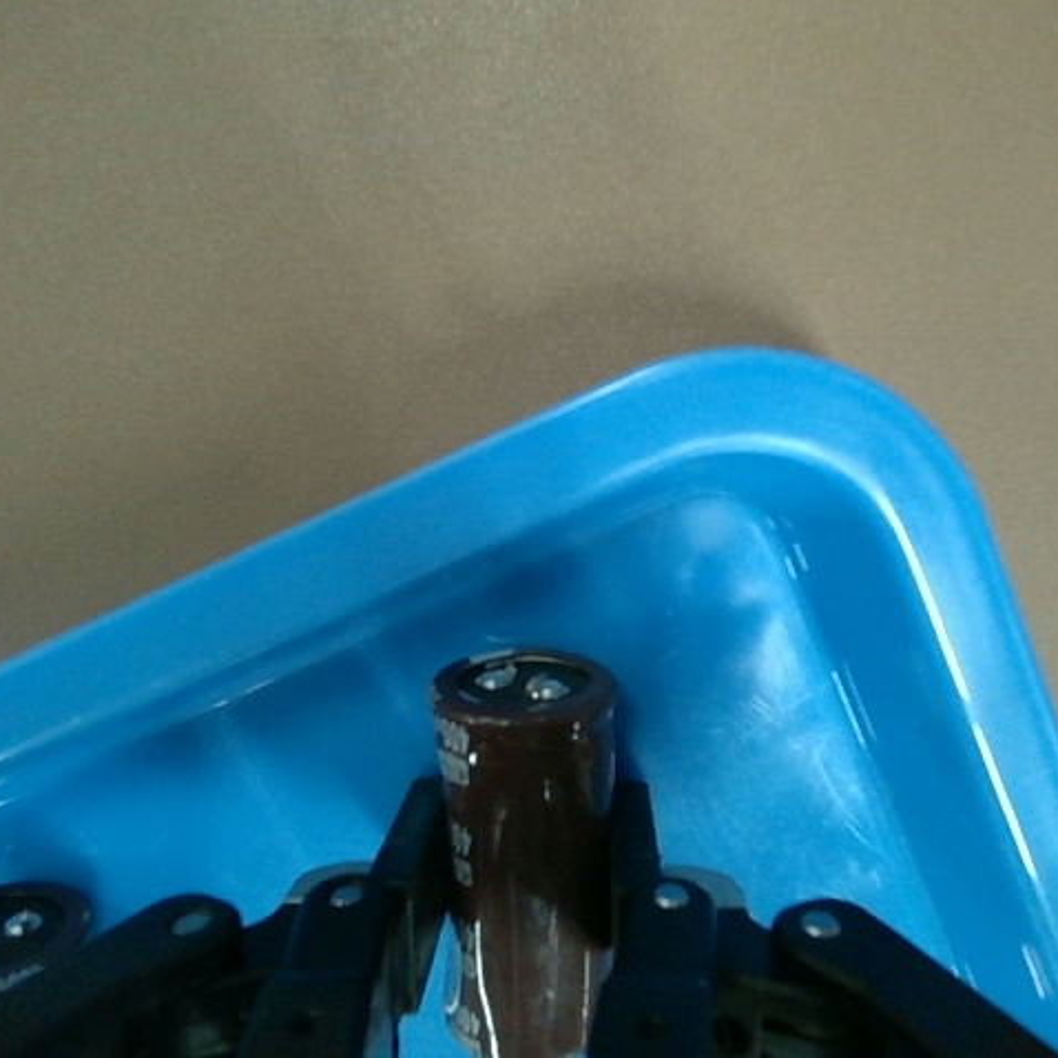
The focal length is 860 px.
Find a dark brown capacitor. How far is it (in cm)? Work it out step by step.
Position in the image: (523, 720)
Opposite edges: (452, 854), (607, 854)
Span in pixels = 607 - 452 = 155 px
Physical span ≈ 2.4 cm
Distance from the camera = focal length × physical span / span in pixels = 860 × 2.4 / 155 = 13.3 cm
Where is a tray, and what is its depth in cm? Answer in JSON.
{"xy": [735, 525], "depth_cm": 14.5}
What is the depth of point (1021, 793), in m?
0.124
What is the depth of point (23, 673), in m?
0.121
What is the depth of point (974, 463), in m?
0.147
